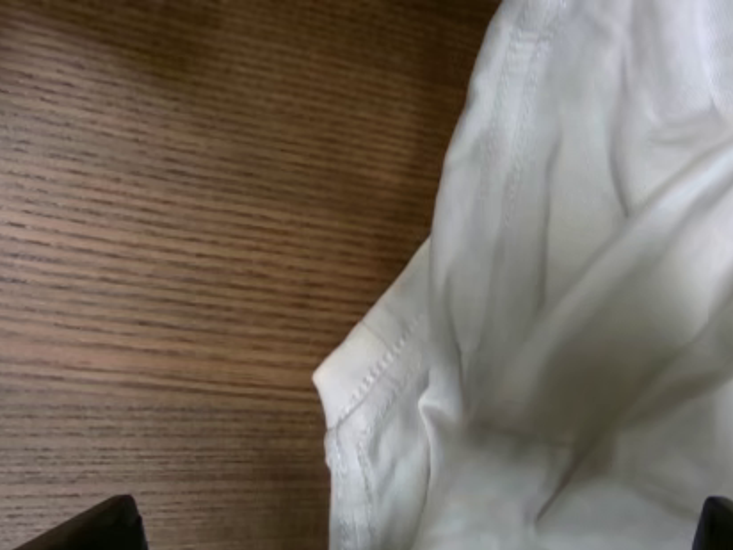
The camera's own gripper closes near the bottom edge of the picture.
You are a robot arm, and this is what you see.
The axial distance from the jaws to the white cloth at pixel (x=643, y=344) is sixty-seven millimetres.
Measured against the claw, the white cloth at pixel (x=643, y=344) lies right.
